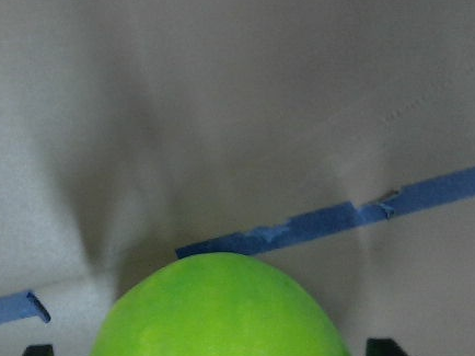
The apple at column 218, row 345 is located 0.038 meters from the end effector's fingertips.
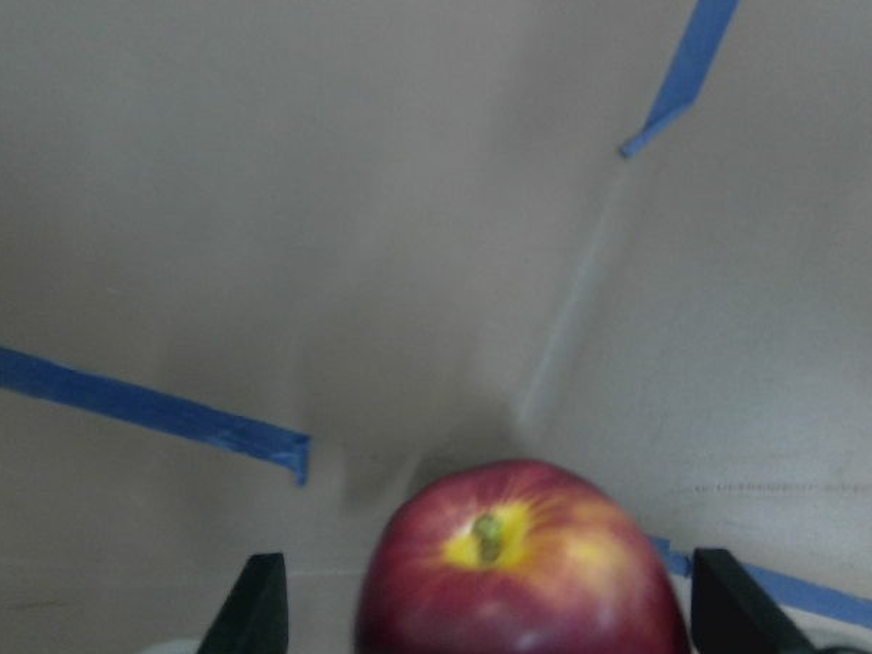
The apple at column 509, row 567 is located 0.030 meters from the end effector's fingertips.
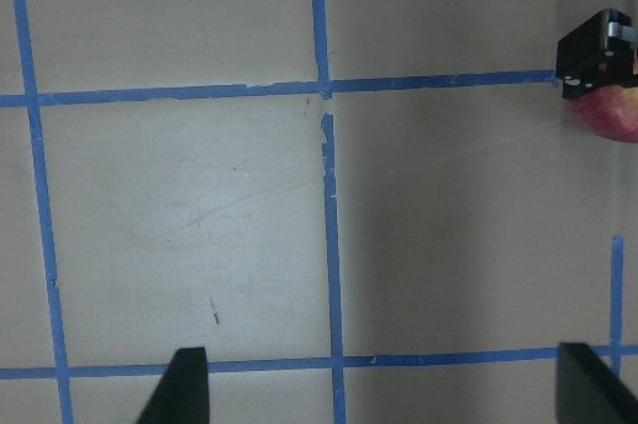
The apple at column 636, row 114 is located 0.321 meters from the end effector's fingertips.
